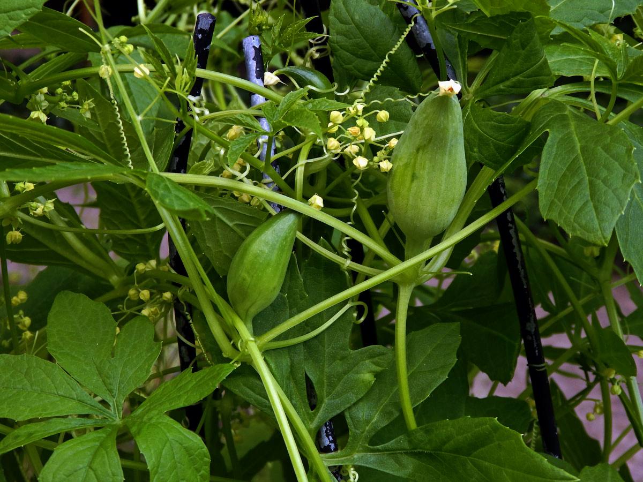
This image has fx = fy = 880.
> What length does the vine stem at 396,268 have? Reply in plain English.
The physical length of the vine stem at 396,268 comes to roughly 6.2 inches.
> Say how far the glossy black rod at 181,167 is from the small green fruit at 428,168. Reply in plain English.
The vector from the glossy black rod at 181,167 to the small green fruit at 428,168 has a length of 5.6 inches.
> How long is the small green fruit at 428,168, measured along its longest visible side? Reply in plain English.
In real life, the small green fruit at 428,168 is about 2.7 inches long.
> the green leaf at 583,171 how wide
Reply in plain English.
A gripper closing on the green leaf at 583,171 needs an opening of about 1.8 inches.
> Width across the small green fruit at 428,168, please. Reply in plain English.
Width-wise, the small green fruit at 428,168 comes in at 1.4 inches.
